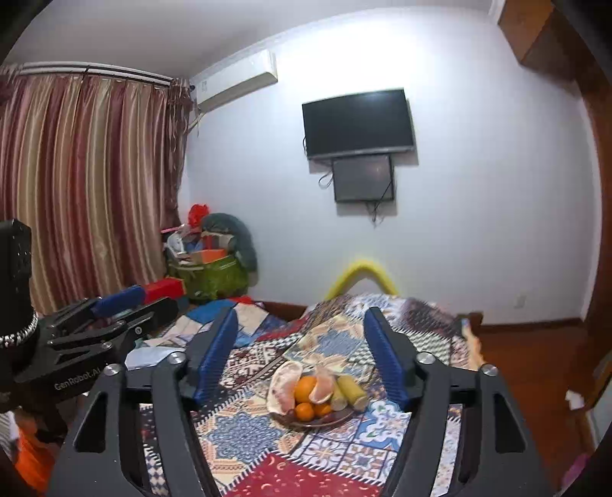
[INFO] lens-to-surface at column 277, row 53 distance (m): 1.47
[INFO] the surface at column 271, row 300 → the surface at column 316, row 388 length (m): 1.67
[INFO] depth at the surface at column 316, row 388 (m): 0.39
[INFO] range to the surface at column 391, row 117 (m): 1.24
